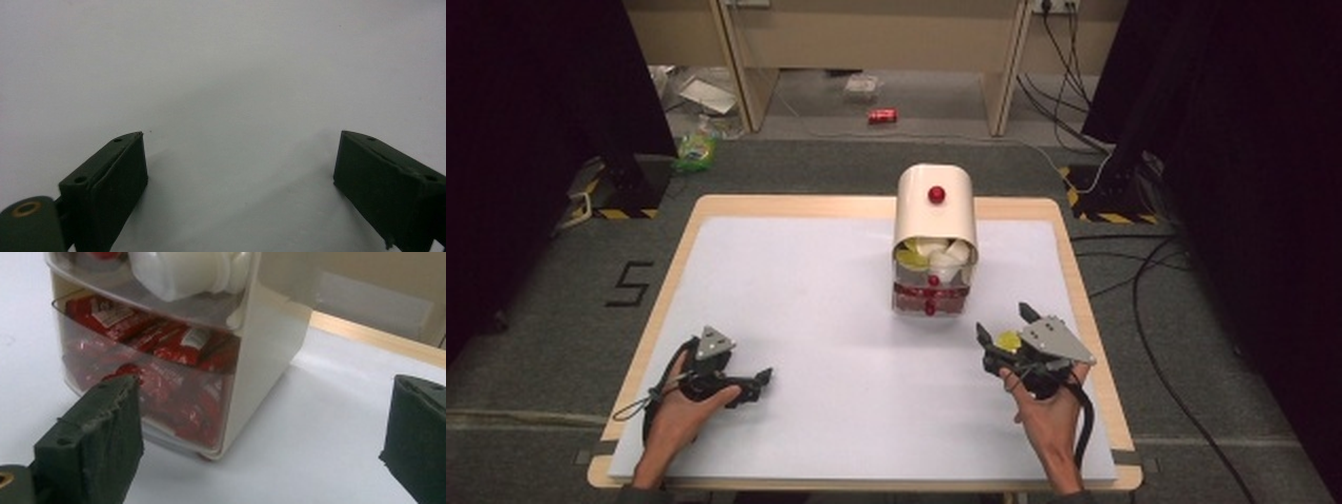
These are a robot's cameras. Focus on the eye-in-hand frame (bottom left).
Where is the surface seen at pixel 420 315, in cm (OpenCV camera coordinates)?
(87.1, -27.8, 162.8)

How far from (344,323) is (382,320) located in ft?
4.860

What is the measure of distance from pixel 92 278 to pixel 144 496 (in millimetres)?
123

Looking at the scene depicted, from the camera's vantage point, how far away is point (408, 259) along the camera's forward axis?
1430 millimetres

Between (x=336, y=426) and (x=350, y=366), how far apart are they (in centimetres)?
9.3

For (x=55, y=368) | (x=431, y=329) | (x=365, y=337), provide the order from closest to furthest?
(x=55, y=368) → (x=365, y=337) → (x=431, y=329)

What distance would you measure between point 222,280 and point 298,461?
13.8 cm

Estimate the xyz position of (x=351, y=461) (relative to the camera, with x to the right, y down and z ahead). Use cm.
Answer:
(8.9, 5.8, 25.8)

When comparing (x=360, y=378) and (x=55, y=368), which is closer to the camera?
(x=55, y=368)

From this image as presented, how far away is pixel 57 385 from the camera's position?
28.4 cm

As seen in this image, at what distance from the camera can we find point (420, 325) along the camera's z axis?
168.0 centimetres

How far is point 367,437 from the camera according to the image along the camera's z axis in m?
0.280

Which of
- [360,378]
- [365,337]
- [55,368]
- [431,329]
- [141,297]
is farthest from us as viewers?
[431,329]

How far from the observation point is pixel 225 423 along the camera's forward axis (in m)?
0.207

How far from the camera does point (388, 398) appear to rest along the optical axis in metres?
0.323

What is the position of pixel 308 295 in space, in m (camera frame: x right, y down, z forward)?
(0.063, -0.060, 0.274)

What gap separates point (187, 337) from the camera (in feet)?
0.691

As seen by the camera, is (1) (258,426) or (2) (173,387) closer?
(2) (173,387)

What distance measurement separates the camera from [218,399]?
196 mm

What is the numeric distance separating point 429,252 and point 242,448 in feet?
4.783

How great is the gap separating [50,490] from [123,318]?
0.183 meters

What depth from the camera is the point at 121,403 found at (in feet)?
0.275

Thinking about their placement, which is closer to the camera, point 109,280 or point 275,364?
point 109,280
